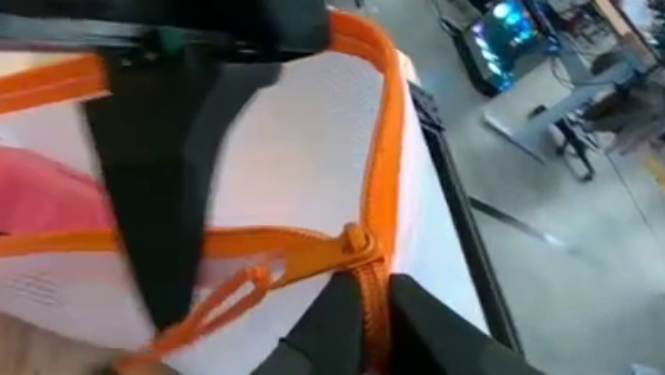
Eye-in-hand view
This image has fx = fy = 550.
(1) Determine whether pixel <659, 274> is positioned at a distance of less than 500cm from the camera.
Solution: Yes
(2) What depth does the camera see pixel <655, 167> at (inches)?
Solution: 186.6in
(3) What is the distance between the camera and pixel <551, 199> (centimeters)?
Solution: 352.4cm
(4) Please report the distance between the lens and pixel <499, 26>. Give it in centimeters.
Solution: 379.8cm
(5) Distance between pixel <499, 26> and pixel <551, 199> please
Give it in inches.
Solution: 49.2in
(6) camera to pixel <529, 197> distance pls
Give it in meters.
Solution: 3.271m
